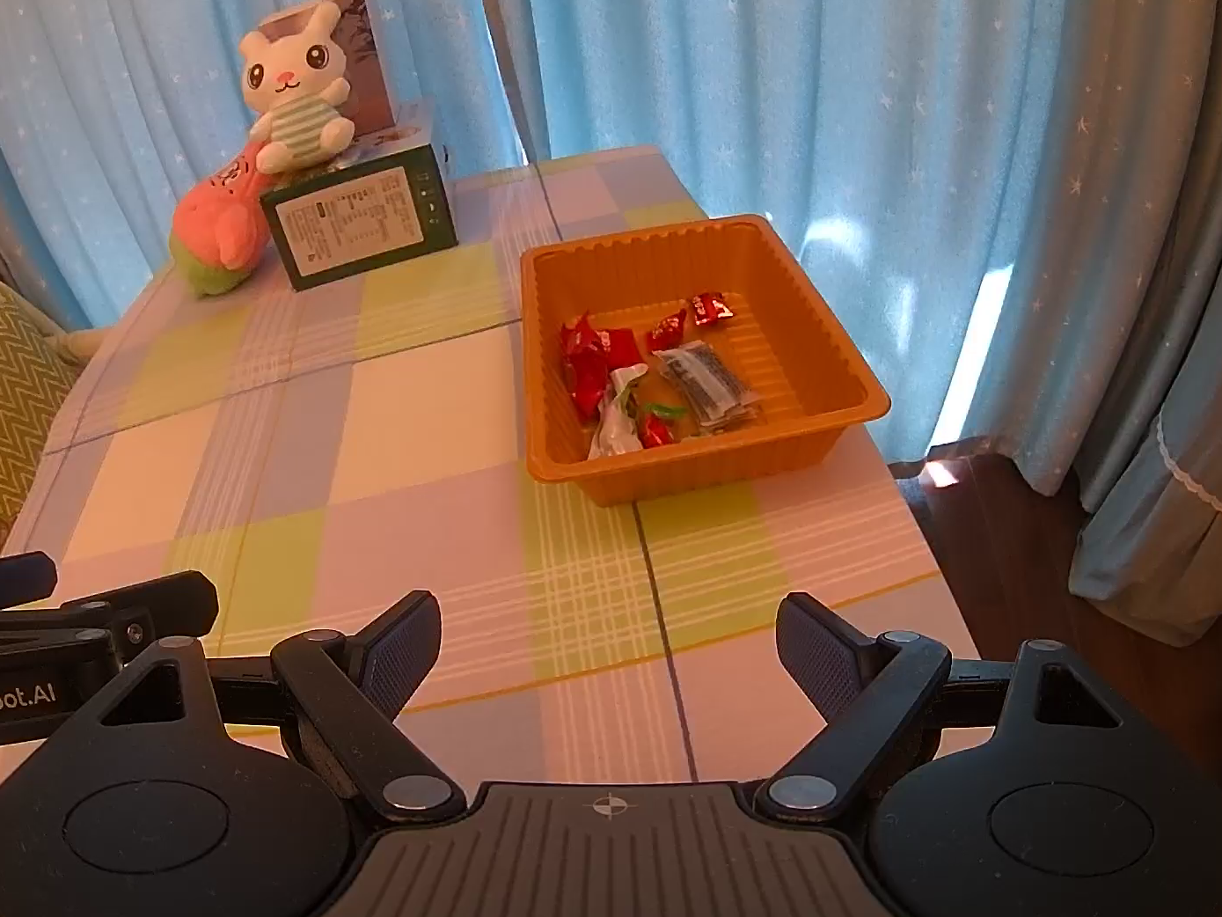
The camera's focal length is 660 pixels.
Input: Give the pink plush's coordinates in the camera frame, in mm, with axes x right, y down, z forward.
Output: (-461, -257, 667)
